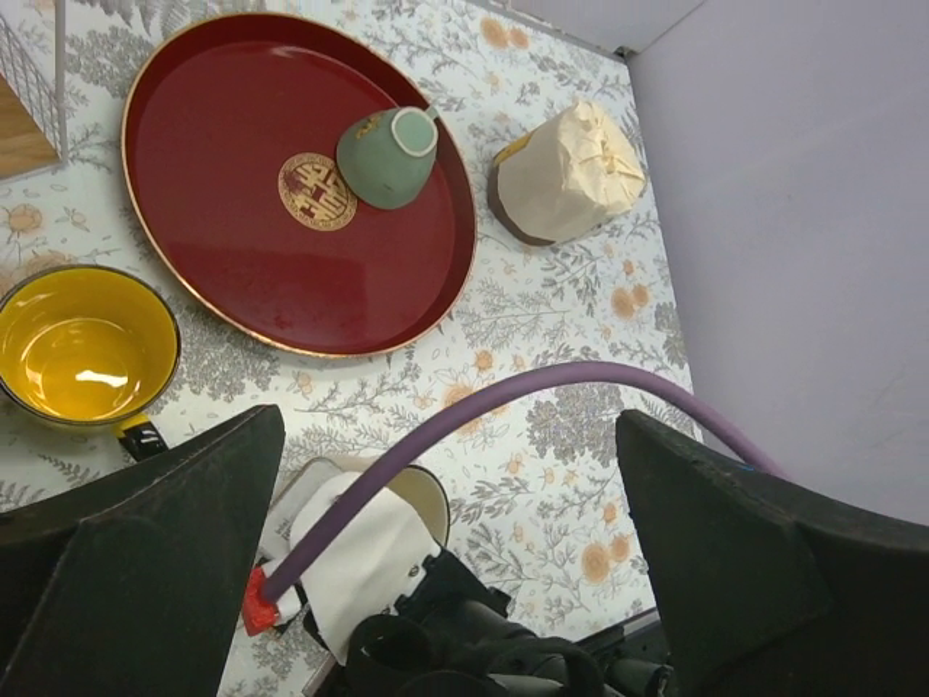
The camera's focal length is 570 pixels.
> In the camera view, which side of the mug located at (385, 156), right or left, faces away from the gripper?
left
> If the camera had to face away from the tray located at (240, 108), which way would it rotate, left or right?
right
> Were the tray located at (240, 108) exchanged with an item placed at the very middle of the picture, in which direction, right or left, would the tray located at (240, 108) be carried?
right
